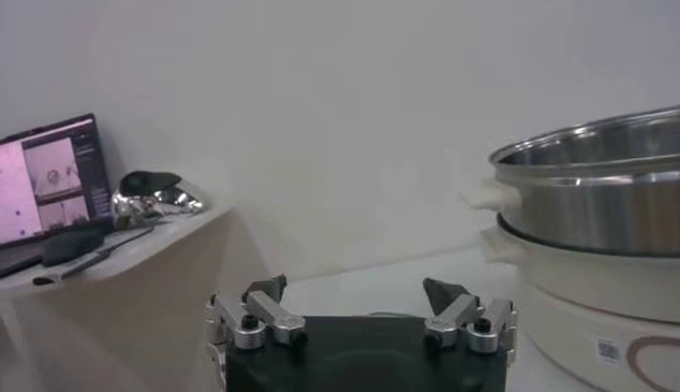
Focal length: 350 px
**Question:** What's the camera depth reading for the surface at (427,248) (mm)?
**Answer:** 736 millimetres

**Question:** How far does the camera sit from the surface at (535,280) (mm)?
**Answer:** 348 millimetres

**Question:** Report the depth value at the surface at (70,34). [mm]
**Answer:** 764 millimetres

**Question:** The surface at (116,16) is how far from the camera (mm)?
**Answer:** 741 millimetres

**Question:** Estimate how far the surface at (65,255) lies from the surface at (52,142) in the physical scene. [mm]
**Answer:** 396 millimetres

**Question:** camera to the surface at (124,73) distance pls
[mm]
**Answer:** 760 millimetres

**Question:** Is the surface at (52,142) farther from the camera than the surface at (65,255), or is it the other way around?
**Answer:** The surface at (52,142)

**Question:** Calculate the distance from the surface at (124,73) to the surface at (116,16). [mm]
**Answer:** 115 millimetres

